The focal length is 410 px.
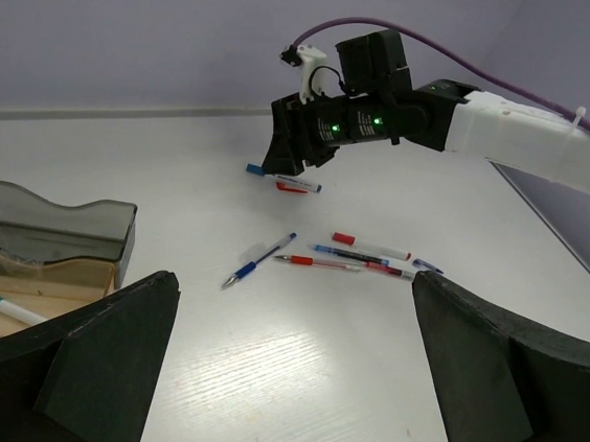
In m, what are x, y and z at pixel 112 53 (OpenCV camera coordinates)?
(-0.263, -0.242, 0.605)

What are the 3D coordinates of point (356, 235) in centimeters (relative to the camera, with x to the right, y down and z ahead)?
(9.3, 2.2, 61.5)

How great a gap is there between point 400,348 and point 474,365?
44.2cm

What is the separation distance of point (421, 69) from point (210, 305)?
0.685 metres

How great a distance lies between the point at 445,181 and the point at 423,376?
0.411 metres

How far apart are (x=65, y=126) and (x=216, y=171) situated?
0.719ft

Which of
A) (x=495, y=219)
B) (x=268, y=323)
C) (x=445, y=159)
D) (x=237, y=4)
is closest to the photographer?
(x=268, y=323)

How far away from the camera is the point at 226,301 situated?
48.6 cm

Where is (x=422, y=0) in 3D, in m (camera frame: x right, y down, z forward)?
(0.229, -0.396, 0.734)

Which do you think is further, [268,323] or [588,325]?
[588,325]

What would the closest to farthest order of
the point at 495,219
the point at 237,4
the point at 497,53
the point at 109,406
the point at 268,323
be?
the point at 109,406 < the point at 268,323 < the point at 237,4 < the point at 495,219 < the point at 497,53

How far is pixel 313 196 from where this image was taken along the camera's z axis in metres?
0.644

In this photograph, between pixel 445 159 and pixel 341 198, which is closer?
pixel 341 198

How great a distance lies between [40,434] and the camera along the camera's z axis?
0.077 metres

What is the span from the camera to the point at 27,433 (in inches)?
2.91

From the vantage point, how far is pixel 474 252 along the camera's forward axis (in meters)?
0.665

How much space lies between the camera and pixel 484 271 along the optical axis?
644mm

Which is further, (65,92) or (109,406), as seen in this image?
(65,92)

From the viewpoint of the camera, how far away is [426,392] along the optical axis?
1.571ft

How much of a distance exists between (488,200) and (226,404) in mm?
616

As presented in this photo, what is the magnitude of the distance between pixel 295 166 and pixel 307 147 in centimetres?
3.0

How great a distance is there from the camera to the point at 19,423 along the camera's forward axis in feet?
0.236

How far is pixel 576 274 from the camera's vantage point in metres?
0.705
